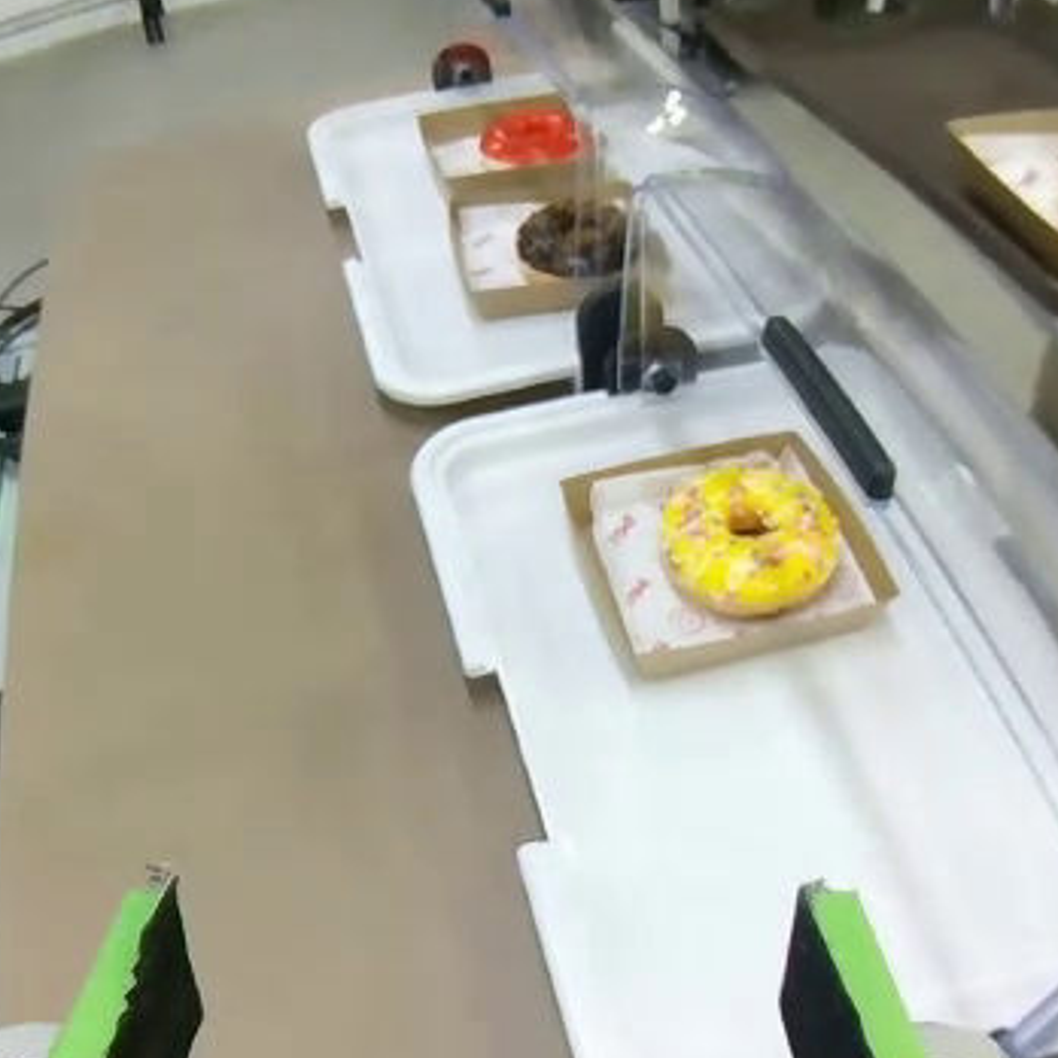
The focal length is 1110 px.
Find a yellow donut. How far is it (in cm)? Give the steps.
Location: (752, 545)
Edges: (664, 541), (840, 541)
Apparent size = 840 - 664 = 176 px
True size: about 9.3 cm
Depth = focal length * true size / apparent size = 1110 * 9.3 / 176 = 58.7 cm
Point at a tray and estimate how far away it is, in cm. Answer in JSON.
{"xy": [907, 758], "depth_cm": 49.4}
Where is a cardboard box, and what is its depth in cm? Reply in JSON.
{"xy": [725, 636], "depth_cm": 54.9}
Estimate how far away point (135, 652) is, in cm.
60.5
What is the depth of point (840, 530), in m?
0.56
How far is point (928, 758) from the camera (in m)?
0.49
